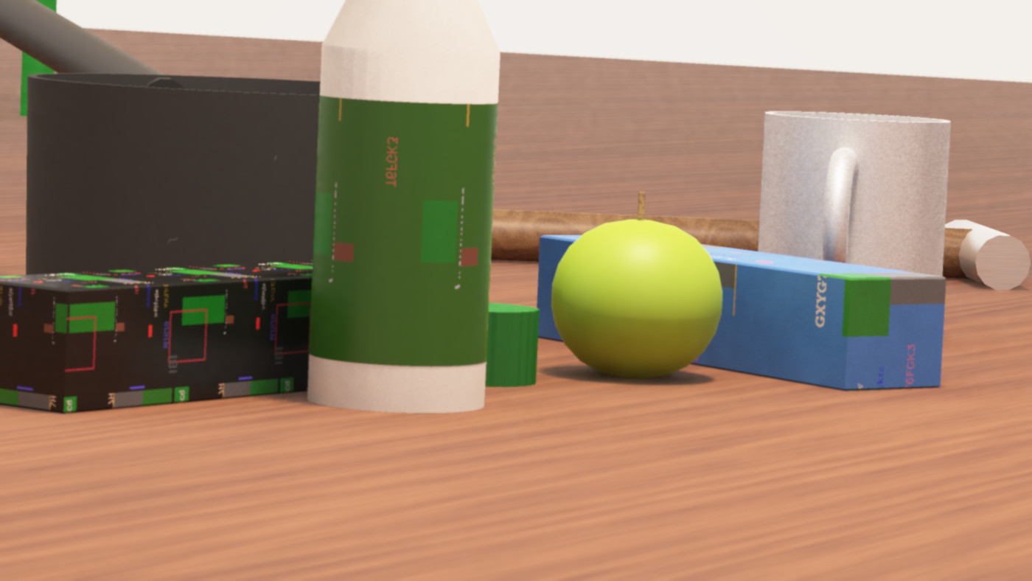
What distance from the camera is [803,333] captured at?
1.406 meters

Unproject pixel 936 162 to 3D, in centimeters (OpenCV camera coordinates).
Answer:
(16.7, -5.1, 156.0)

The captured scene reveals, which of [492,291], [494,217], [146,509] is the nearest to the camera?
[146,509]

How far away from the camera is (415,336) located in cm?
125.9

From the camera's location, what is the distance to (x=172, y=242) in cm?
141.0

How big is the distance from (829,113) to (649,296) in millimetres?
267

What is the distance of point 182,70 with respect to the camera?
4.831m

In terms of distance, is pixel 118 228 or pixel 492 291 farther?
pixel 492 291

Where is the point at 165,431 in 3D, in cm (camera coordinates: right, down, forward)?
(-10.5, 4.2, 118.2)

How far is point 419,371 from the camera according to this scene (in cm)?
126.0

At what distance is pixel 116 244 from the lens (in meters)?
1.419

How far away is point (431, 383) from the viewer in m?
1.262

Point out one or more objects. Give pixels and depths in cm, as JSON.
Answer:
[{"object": "box", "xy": [154, 335], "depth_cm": 124.4}]

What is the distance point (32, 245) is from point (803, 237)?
308 millimetres

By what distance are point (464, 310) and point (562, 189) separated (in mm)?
1318

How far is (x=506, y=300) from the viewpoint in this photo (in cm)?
170.4

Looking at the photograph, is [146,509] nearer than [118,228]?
Yes

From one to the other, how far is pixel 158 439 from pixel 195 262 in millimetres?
254
